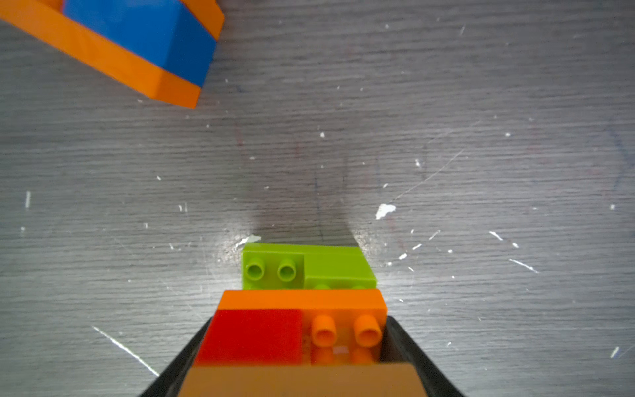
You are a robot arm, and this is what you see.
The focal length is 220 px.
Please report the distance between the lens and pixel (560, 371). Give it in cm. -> 14.3 centimeters.
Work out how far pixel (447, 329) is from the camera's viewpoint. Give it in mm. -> 134 millimeters.
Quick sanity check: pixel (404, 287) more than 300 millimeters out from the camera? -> No.
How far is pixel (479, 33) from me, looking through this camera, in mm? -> 94 millimeters.
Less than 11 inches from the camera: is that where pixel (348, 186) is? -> Yes.
